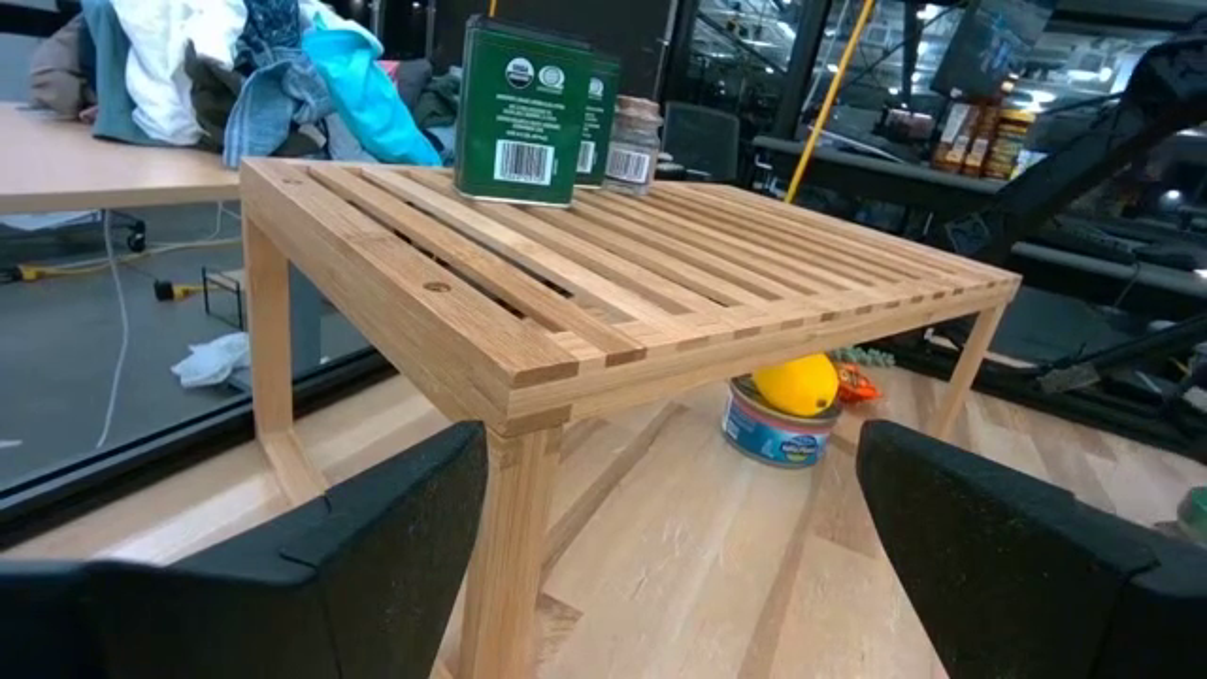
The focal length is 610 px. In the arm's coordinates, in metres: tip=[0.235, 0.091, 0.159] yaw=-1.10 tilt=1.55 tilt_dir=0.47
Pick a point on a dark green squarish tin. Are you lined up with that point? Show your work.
Dark green squarish tin: pixel (525, 83)
Where the gripper would land, going straight down: below the image
Offset right in the image ~ -0.062 m
Offset up in the image ~ 0.216 m
Image right, in the arm's axes = (cos(yaw), sin(yaw)) = (cos(-1.10), sin(-1.10)) = (0.454, -0.891)
Image up, in the arm's axes = (-sin(yaw), cos(yaw)) = (0.891, 0.454)
Move = offset right * image right + offset up * image up = -0.062 * (0.454, -0.891) + 0.216 * (0.891, 0.454) = (0.164, 0.153) m
Goal = tip + move = (0.235, 0.091) + (0.164, 0.153) = (0.399, 0.244) m
Distance to move = sqrt(0.164**2 + 0.153**2) = 0.224 m
Lined up (within 0.02 m)? 0.224 >= 0.02, so no
